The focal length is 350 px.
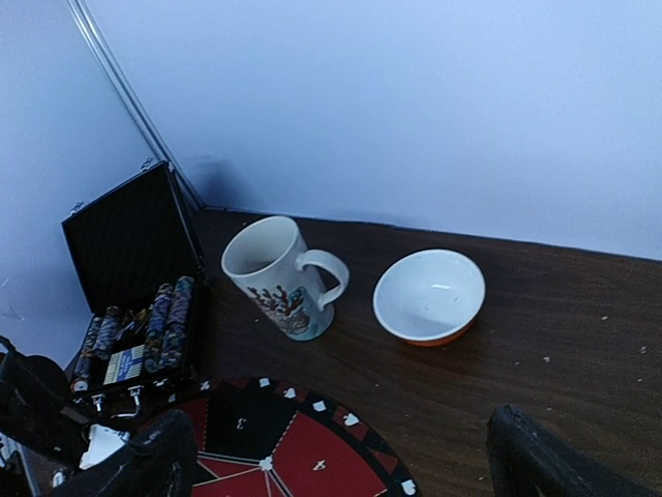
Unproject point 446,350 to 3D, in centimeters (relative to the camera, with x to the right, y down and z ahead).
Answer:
(11.9, 11.3, 35.5)

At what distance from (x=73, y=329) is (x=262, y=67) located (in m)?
0.692

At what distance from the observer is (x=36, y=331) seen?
0.560 metres

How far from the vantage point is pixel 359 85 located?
40.5 centimetres

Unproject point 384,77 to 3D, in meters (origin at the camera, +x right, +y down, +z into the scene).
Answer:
(0.057, -0.197, 0.378)

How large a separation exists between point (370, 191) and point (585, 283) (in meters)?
0.328

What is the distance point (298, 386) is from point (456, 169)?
32.5 centimetres

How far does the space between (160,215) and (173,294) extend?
0.148m

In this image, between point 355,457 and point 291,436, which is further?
point 291,436

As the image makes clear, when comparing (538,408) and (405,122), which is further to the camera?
(405,122)

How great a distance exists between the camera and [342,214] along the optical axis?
1.954 ft

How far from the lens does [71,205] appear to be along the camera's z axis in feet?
2.009

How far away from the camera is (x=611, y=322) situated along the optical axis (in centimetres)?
29.2

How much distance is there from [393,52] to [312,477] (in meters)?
0.456

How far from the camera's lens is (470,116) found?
35.6 centimetres

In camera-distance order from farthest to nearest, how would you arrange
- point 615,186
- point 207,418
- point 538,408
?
point 207,418 > point 615,186 > point 538,408

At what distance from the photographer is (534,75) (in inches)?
11.14

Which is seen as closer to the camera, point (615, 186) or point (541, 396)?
point (541, 396)

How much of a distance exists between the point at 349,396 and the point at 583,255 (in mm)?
332

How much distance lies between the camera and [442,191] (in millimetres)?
452

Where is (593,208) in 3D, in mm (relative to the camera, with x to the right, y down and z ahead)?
(304, -44, 337)

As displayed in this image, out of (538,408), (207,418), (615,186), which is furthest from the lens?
(207,418)

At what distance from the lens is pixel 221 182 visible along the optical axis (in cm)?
73.4
